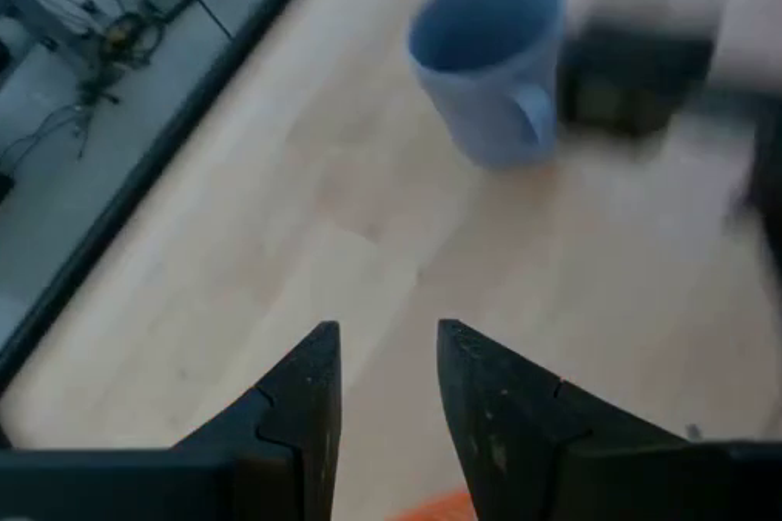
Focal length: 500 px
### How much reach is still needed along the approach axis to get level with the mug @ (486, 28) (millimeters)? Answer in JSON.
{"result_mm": 247}

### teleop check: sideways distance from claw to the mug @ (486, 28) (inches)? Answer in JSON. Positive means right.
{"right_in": 3.2}

